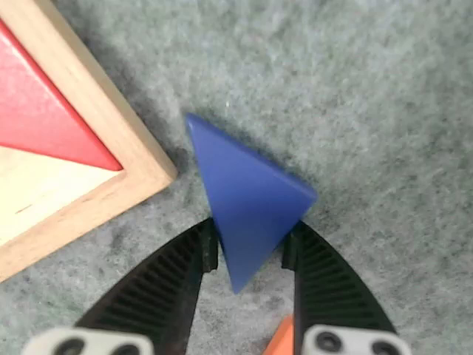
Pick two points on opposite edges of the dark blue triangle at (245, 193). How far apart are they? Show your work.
Physical size: about 2.8 cm
Edges: (210, 204), (298, 179)
Apparent size = sqrt((298 - 210)^2 + (204 - 179)^2) = 91 px
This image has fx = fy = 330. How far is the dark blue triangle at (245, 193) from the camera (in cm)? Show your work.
Distance = focal length * physical size / apparent size = 330 * 2.8 / 91 = 10.2 cm
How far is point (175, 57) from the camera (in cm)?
9.6
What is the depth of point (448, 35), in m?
0.09
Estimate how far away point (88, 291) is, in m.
0.14
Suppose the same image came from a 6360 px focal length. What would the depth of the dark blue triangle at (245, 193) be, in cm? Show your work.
Distance = focal length * physical size / apparent size = 6360 * 2.8 / 91 = 195.7 cm
